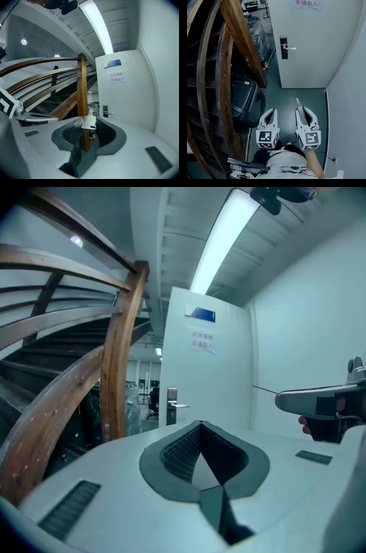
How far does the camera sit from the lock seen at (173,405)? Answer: 752 mm
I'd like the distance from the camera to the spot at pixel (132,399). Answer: 1309 mm
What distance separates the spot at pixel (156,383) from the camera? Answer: 4075 mm
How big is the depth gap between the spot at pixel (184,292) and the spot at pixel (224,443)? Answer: 758 mm
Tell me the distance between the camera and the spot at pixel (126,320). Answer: 748 mm
